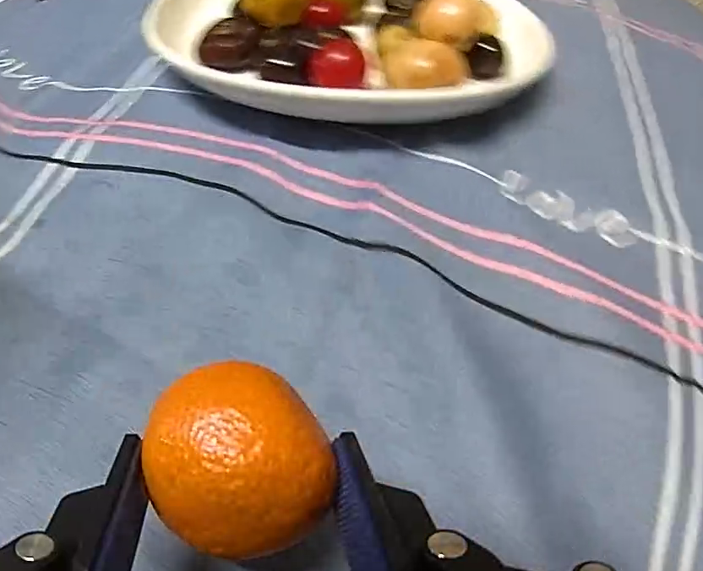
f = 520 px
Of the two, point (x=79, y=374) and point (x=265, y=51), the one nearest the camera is point (x=79, y=374).
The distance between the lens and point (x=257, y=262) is 201 mm.
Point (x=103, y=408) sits 156 mm from the camera.
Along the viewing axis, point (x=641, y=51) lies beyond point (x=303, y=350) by 162 mm.
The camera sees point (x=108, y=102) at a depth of 272 mm.
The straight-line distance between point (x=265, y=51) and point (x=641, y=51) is 299 mm.
